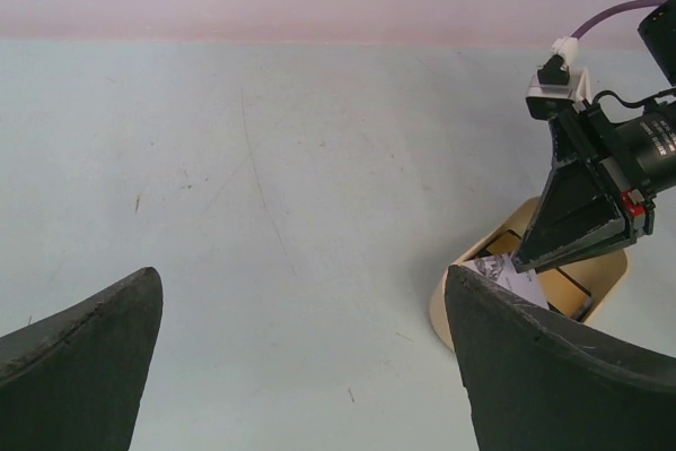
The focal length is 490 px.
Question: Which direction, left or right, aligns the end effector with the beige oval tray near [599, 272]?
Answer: Going by the photo, right.

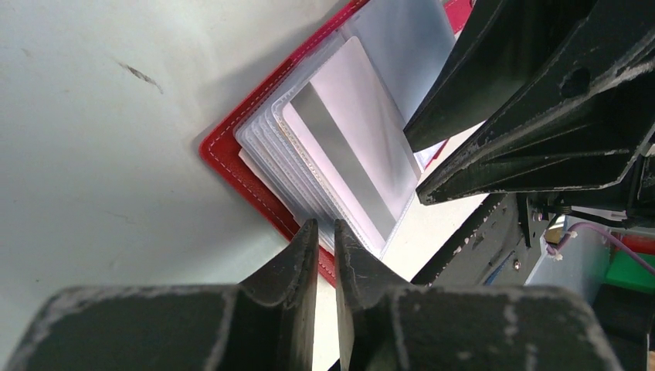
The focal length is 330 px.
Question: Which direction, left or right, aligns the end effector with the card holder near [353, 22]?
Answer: Going by the photo, right.

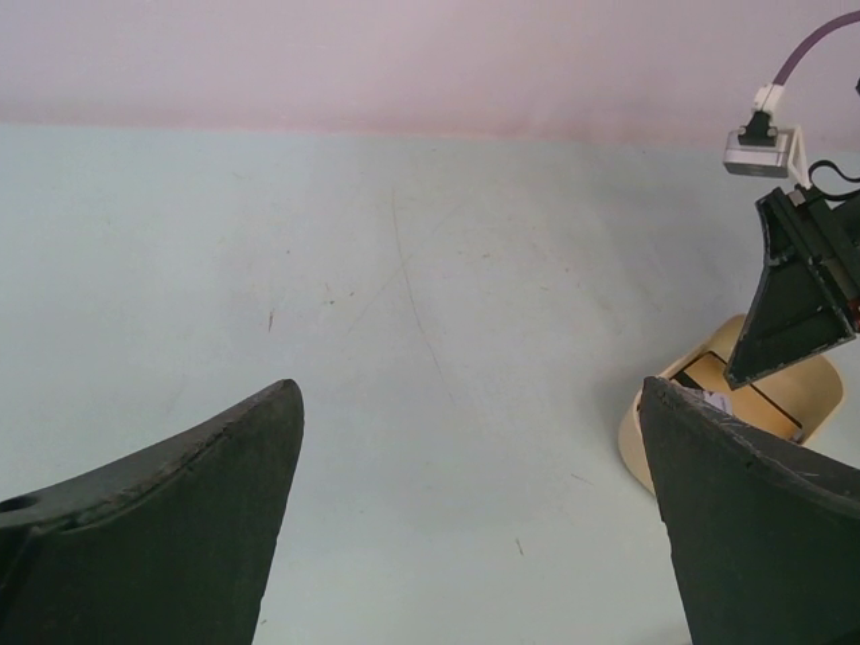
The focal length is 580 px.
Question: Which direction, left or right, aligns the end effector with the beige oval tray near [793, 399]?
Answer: Going by the photo, right.

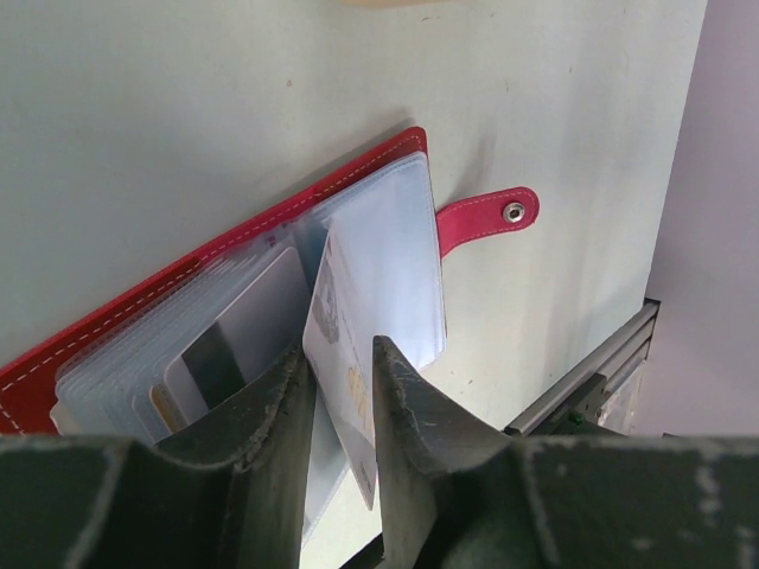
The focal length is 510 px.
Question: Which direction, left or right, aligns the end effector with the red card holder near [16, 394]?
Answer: Going by the photo, left.

